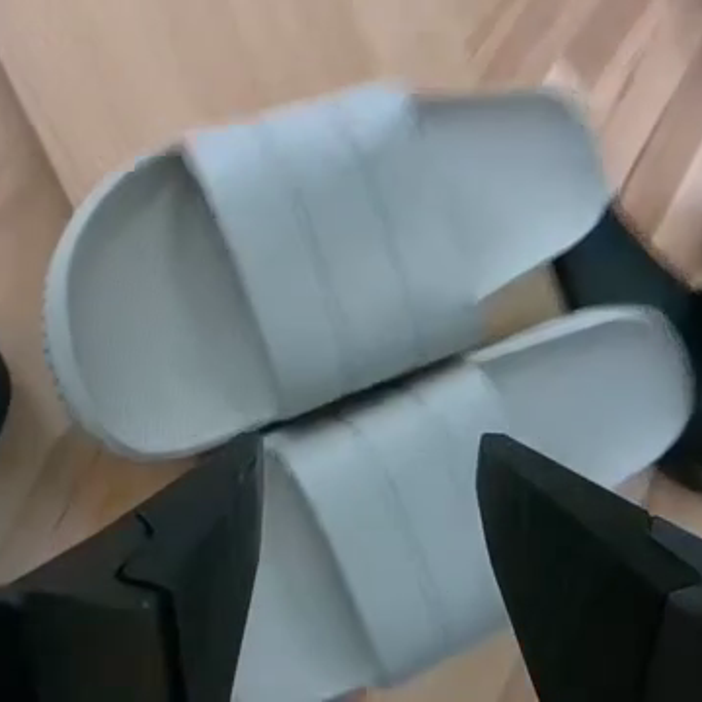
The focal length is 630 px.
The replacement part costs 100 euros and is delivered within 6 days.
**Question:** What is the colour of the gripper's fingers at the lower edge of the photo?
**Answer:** Black

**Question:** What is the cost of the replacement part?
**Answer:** The replacement part costs 100 euros.

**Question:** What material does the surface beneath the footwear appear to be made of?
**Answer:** Wood or wood-effect material

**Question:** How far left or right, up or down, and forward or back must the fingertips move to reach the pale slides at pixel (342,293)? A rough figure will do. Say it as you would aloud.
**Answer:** Left: one centimetre, up: one centimetre, forward: nine centimetres.

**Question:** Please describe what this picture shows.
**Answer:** A pair of pale grey slide sandals lies on a light brown wooden surface, with two dark gripper fingers in the foreground.

